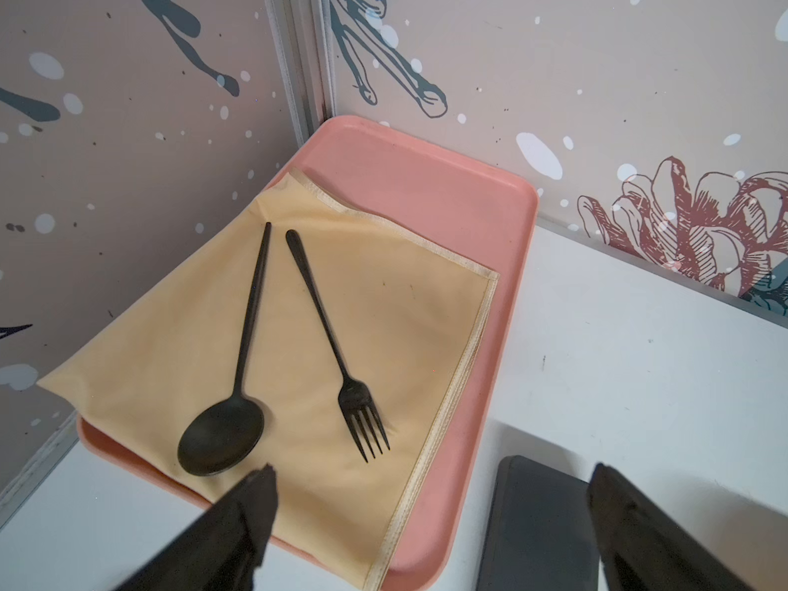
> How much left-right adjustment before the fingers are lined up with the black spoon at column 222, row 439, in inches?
5.5 in left
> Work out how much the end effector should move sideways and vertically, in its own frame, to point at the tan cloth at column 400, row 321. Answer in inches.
1.1 in left / 2.6 in down
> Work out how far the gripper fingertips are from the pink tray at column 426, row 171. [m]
Roughly 0.353 m
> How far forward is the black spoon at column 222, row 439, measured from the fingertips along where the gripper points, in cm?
Roughly 9.5 cm
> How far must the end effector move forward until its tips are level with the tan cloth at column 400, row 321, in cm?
Roughly 19.0 cm
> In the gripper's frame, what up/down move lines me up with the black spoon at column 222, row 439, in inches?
3.7 in down
